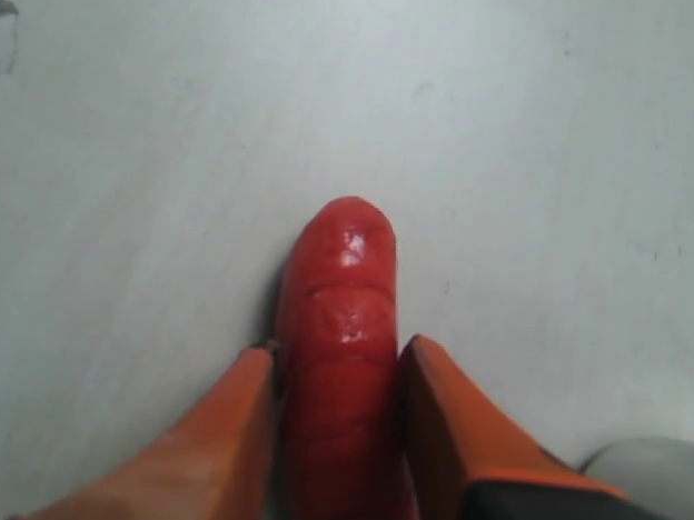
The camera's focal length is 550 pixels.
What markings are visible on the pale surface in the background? Small dark specks and faint smudges
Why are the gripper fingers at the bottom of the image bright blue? The gripper fingers are not blue; they are orange.
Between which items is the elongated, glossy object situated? It is situated between the two orange gripper fingers.
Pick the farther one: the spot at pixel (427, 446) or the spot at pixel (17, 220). spot at pixel (17, 220)
